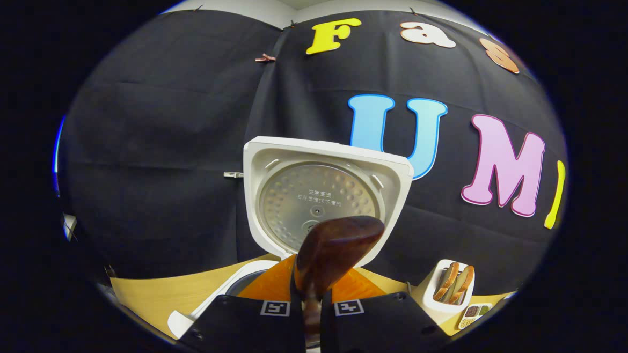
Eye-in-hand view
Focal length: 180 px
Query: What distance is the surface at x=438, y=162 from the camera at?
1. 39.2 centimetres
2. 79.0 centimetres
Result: 1. 39.2 centimetres
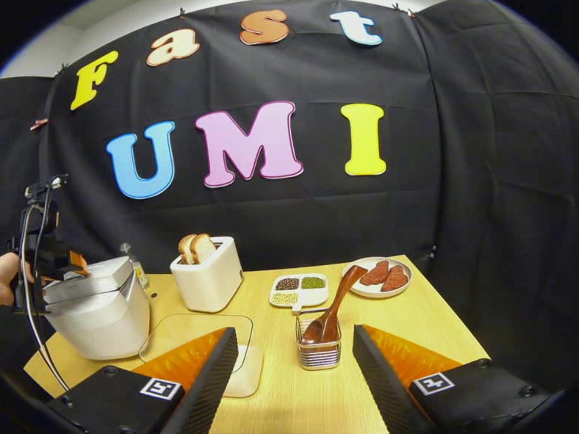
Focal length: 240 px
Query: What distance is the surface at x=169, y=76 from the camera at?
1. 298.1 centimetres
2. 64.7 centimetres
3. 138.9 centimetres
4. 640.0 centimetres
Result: 2. 64.7 centimetres
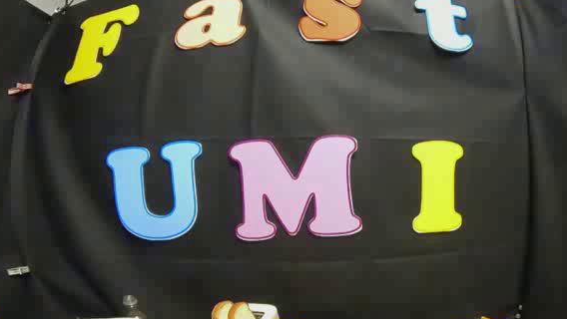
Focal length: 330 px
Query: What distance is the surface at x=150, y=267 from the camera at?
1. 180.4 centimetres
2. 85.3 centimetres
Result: 2. 85.3 centimetres
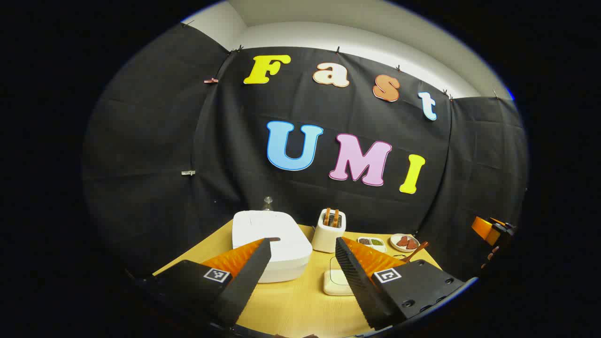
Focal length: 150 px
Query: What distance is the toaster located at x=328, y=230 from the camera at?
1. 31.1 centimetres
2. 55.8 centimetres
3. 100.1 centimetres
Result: 2. 55.8 centimetres
